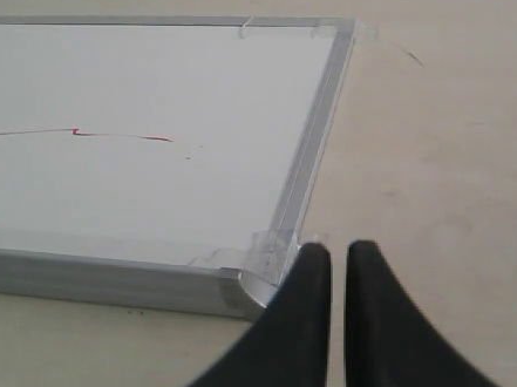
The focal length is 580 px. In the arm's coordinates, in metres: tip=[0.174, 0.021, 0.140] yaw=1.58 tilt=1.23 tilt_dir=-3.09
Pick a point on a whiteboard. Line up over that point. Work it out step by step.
Whiteboard: at (144, 143)
Where the gripper would land: below the image
Gap right in the image ≈ -0.161 m
Gap up in the image ≈ 0.246 m
Image right, in the arm's axes = (cos(yaw), sin(yaw)) = (cos(1.58), sin(1.58)) = (-0.009, 1.000)
Image up, in the arm's axes = (-sin(yaw), cos(yaw)) = (-1.000, -0.009)
Move = gap right × image right + gap up × image up = -0.161 × (-0.009, 1.000) + 0.246 × (-1.000, -0.009) = (-0.245, -0.163) m
Target = tip + move = (0.174, 0.021) + (-0.245, -0.163) = (-0.071, -0.142) m
Distance to move = √((-0.245)² + (-0.163)²) = 0.294 m
Lined up before moving (within 0.02 m)? 0.294 ≥ 0.02, so no
